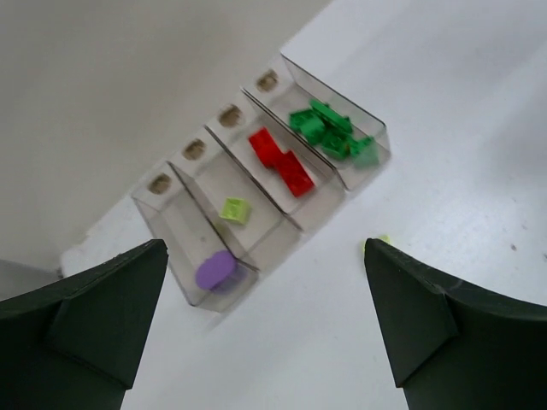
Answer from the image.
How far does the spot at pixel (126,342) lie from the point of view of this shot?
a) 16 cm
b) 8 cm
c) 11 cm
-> c)
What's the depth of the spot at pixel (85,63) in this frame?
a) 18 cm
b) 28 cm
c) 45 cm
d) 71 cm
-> c)
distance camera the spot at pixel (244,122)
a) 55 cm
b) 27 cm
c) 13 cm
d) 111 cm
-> a)
